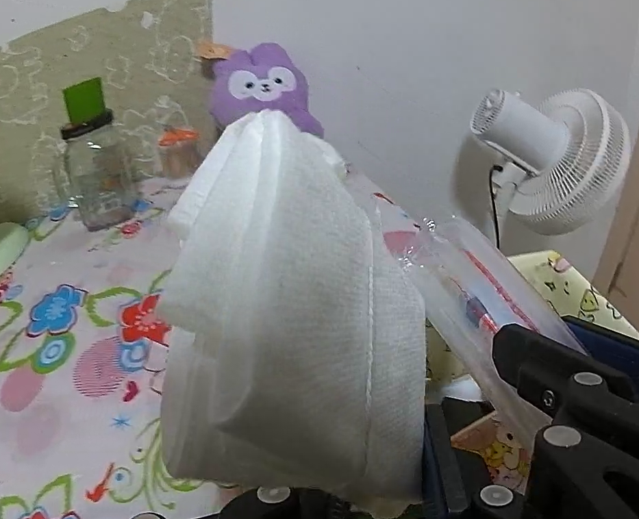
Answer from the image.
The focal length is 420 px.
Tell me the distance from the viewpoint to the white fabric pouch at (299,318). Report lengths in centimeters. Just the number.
6.4
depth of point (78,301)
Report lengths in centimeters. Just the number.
37.3
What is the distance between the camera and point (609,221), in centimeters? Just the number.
103.9
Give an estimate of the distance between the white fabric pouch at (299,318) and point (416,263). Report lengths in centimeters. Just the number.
11.2
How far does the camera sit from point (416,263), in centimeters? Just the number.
16.7
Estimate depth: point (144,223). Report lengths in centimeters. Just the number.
49.0
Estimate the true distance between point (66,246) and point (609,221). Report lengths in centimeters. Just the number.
131.0
